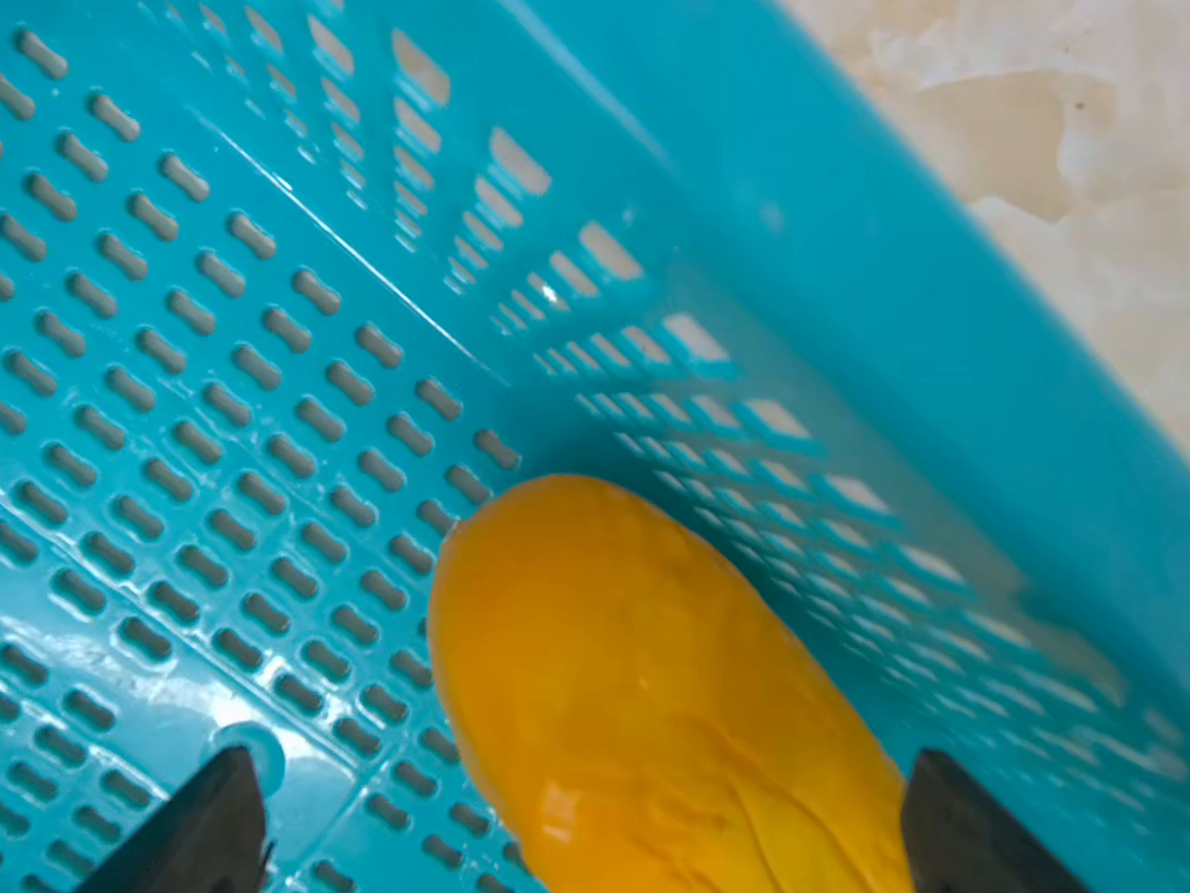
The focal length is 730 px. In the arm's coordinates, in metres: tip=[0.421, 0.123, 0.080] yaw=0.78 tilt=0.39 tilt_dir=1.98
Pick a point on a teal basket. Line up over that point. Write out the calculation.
Teal basket: pixel (25, 268)
Spot straight below the gripper: (590, 756)
Offset right in the picture ≈ -0.098 m
Offset up in the picture ≈ 0.065 m
Picture right, in the arm's axes = (cos(yaw), sin(yaw)) = (cos(0.78), sin(0.78)) = (0.711, 0.703)
Picture up, in the arm's axes = (-sin(yaw), cos(yaw)) = (-0.703, 0.711)
Move = offset right × picture right + offset up × picture up = -0.098 × (0.711, 0.703) + 0.065 × (-0.703, 0.711) = (-0.115, -0.023) m
Target = tip + move = (0.421, 0.123) + (-0.115, -0.023) = (0.306, 0.100) m
Distance to move = √((-0.115)² + (-0.023)²) = 0.117 m
Lined up before moving (within 0.02 m)? 0.117 ≥ 0.02, so no
